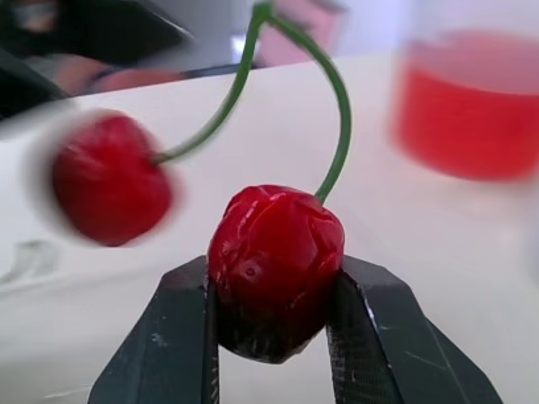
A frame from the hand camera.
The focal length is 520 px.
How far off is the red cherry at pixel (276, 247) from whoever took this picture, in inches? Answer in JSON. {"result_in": 3.2}
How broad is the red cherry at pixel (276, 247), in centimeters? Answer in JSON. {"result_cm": 2.1}
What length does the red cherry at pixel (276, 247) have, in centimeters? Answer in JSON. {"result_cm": 2.9}
